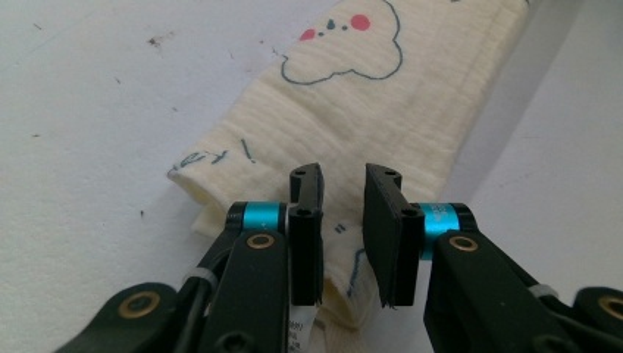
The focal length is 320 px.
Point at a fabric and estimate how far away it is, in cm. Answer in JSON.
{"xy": [371, 96], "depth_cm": 11.5}
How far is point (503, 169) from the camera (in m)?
0.136
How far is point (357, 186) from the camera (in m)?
0.102
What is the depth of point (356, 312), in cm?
8.8
